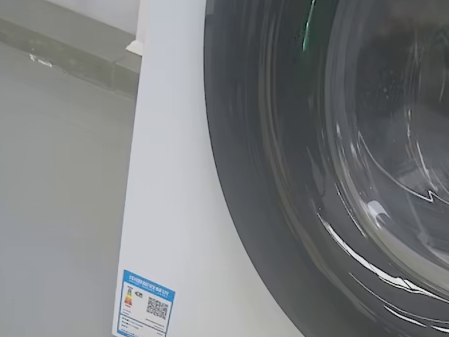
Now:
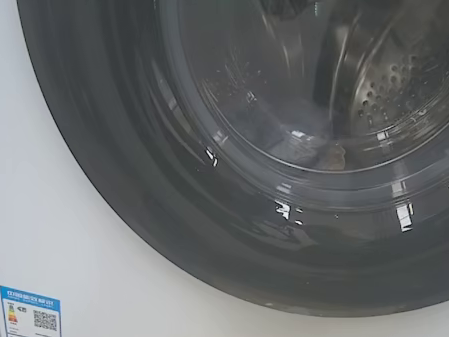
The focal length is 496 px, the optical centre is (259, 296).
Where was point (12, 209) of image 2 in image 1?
[150, 202]
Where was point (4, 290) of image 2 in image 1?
[127, 274]
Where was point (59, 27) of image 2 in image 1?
[237, 44]
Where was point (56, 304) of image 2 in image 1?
[171, 295]
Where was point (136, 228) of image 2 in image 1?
[264, 238]
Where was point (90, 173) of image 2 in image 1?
[234, 181]
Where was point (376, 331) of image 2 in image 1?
out of view
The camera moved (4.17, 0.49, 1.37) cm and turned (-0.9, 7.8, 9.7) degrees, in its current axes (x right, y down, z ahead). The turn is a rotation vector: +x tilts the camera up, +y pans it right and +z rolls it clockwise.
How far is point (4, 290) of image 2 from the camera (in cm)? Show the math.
Match in image 1: (127, 274)
Lens distortion: small
With the camera's turn undone = (127, 274) rotated by (0.9, -7.8, -9.7) degrees = (49, 295)
Parallax in x = 49 − 4 = 45 px
Pixels from centre = 49 − 259 = -210 px
Depth = (focal length × move right − pixels from centre × move ahead) / parallax = (496 × 4.17 − (-210) × 1.37) / 45 = (2068.32 − (-287.7)) / 45 = 2356.02 / 45 = 52.4 cm
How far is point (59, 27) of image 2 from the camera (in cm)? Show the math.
Match in image 1: (237, 44)
Lens distortion: too large to triangulate
Depth ≈ 33.3 cm
